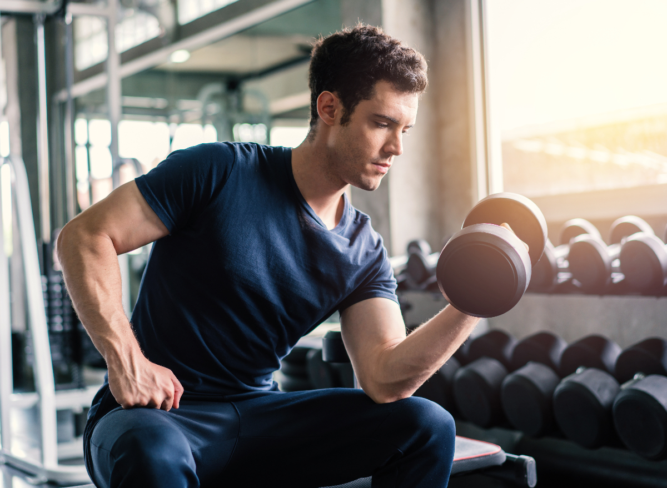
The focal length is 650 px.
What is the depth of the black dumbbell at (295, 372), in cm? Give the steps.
Endpoints: (296, 346), (296, 391)
Physical size ≈ 19.8 cm
Size in the image = 391 - 346 = 45 px
Depth = focal length × physical size / size in the image = 650 × 19.8 / 45 = 286.0 cm
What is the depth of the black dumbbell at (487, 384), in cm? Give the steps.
Endpoints: (496, 329), (483, 427)
Physical size ≈ 38.7 cm
Size in the image = √((496 - 483)² + (427 - 329)²) = 99 px
Depth = focal length × physical size / size in the image = 650 × 38.7 / 99 = 254.1 cm
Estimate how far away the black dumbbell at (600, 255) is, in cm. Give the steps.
Endpoints: (562, 233), (653, 233)
Physical size ≈ 31.8 cm
Size in the image = 653 - 562 = 91 px
Depth = focal length × physical size / size in the image = 650 × 31.8 / 91 = 227.1 cm
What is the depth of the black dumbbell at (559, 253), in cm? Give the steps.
Endpoints: (527, 289), (592, 224)
Physical size ≈ 33.8 cm
Size in the image = √((592 - 527)² + (289 - 224)²) = 92 px
Depth = focal length × physical size / size in the image = 650 × 33.8 / 92 = 238.8 cm
